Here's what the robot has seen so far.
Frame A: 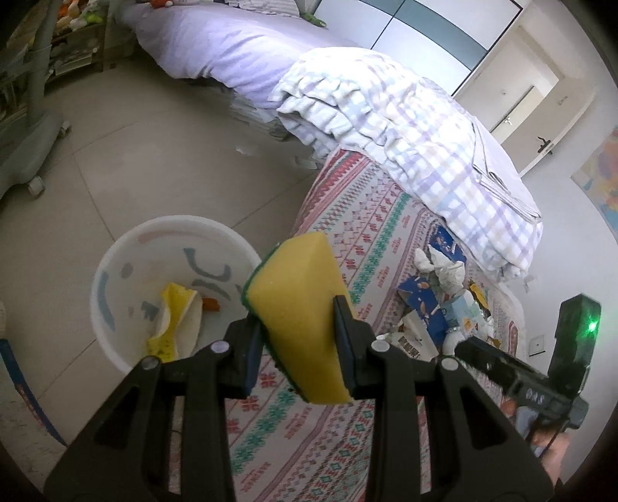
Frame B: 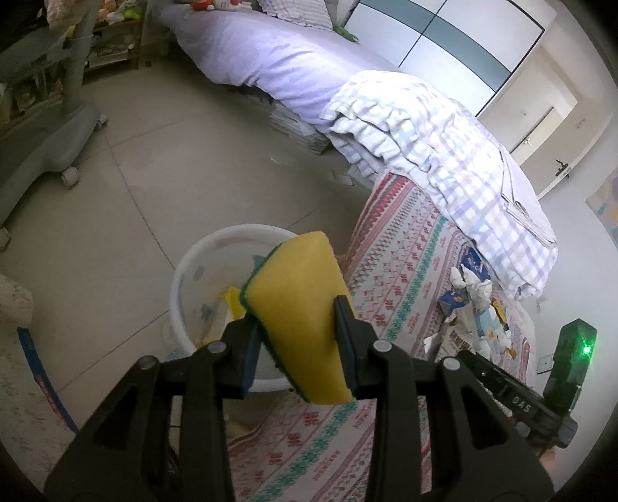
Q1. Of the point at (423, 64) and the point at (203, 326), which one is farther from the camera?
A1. point at (423, 64)

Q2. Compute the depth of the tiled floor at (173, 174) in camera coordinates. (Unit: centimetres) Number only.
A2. 60.7

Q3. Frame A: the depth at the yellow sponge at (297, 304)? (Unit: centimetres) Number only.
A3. 9.4

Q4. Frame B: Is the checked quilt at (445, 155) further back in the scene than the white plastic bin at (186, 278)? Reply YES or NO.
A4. YES

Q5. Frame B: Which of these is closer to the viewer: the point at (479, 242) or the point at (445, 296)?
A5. point at (445, 296)

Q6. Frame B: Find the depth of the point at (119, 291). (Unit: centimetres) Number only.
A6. 40.5

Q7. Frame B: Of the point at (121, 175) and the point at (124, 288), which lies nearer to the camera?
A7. point at (124, 288)

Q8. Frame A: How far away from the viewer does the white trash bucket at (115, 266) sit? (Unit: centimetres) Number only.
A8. 19.5

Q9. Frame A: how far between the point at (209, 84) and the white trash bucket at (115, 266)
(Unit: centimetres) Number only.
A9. 99.4

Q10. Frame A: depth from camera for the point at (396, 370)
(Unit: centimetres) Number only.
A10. 6.2

